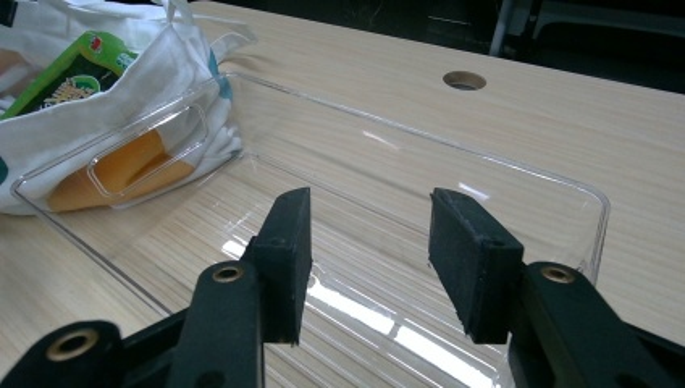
Question: Camera-to-packet at (70,73) range? Roughly is fine. Reply in plain English.
Answer: Estimated at 29 cm.

Question: camera to the surface at (320,269) distance pls
Roughly is fine. Reply in plain English.
Answer: About 23 cm from the camera.

Question: Verify: the surface at (34,172) has smaller depth from the camera than the surface at (151,154).
Answer: Yes.

Question: Depth to the surface at (147,241), please. Roughly is fine. Reply in plain English.
Answer: Depth: 25 cm.

Question: Seen from the camera, which is farther off, the surface at (580,173) or the surface at (16,356)? Reply in plain English.
Answer: The surface at (580,173) sits farther back.

Question: Depth estimate for the surface at (235,227), please. Roughly is fine. Reply in plain English.
Answer: Depth: 26 cm.

